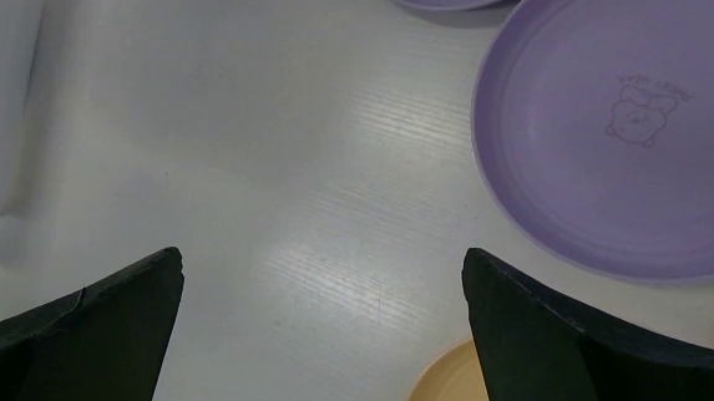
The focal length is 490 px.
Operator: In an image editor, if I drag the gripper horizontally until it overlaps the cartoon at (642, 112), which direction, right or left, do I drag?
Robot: Right.
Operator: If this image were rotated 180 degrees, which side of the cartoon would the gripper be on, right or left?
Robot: Right.
